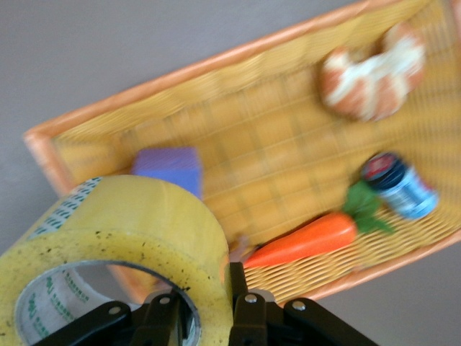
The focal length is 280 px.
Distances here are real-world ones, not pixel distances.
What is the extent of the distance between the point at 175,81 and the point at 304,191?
0.685ft

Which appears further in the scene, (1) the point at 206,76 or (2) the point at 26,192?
(2) the point at 26,192

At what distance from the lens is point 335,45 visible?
273mm

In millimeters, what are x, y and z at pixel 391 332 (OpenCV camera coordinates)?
(259, 258, 449)

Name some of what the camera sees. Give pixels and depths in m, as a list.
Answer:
- dark lid [384,173]: 0.312 m
- yellowish roll [122,252]: 0.108 m

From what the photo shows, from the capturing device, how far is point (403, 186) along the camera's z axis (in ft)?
1.02

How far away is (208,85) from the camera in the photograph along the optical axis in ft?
0.85

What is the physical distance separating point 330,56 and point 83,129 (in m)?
0.24

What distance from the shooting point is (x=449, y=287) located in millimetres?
433

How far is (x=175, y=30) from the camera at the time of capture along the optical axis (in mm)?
284

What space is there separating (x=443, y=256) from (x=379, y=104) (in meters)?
0.29

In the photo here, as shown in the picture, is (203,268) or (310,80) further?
(310,80)

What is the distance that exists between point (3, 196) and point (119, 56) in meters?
0.21

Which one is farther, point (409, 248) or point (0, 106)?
point (409, 248)

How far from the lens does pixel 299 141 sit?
0.33m

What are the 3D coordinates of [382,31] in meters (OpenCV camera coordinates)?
(0.150, -0.142, 0.276)

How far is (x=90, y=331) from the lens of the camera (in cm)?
9.6

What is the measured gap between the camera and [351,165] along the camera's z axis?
1.138 feet
